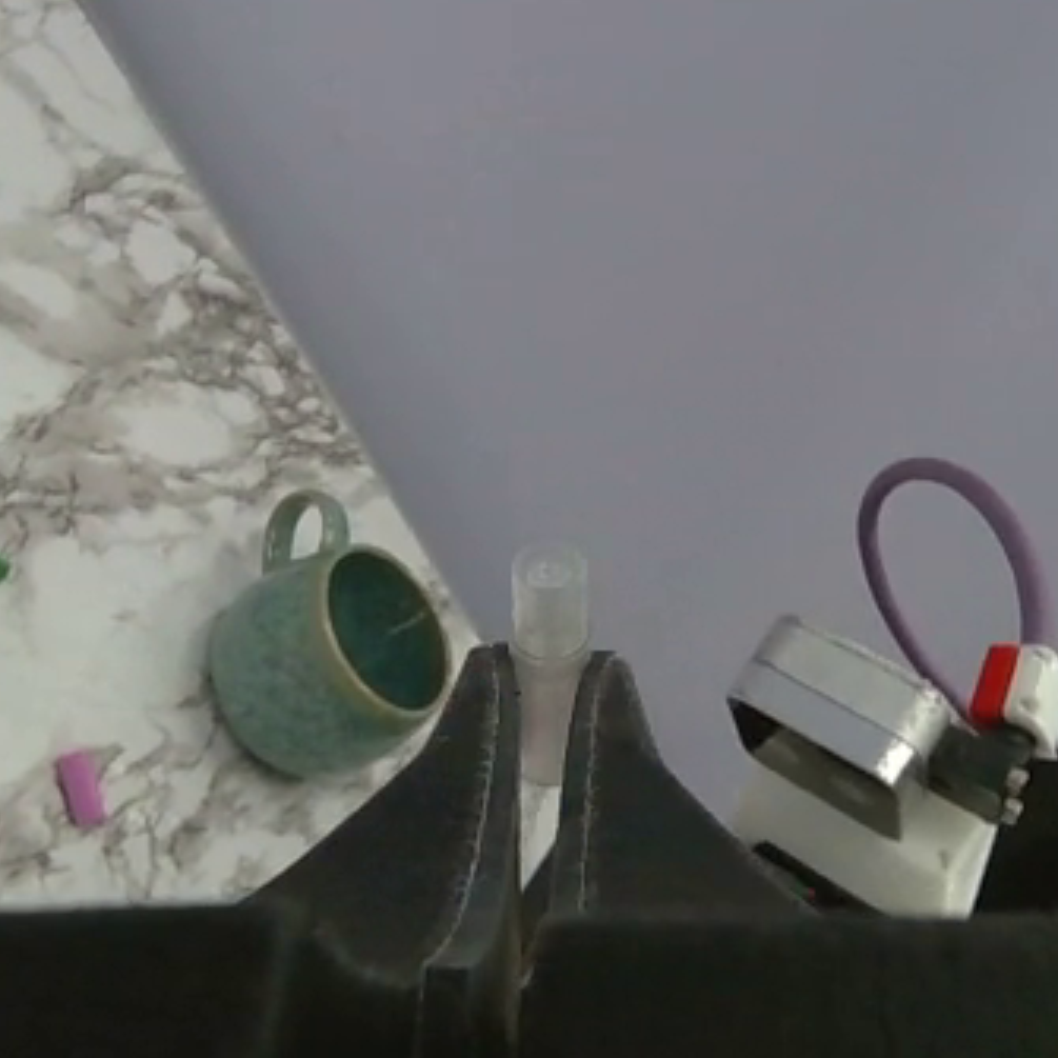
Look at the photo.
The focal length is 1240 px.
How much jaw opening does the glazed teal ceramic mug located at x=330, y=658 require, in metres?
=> 0.116 m
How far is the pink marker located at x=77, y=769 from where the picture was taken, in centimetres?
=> 51.5 cm
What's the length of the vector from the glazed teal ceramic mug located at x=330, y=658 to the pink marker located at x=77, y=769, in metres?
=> 0.114 m
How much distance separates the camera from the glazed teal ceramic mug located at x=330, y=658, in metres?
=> 0.561 m
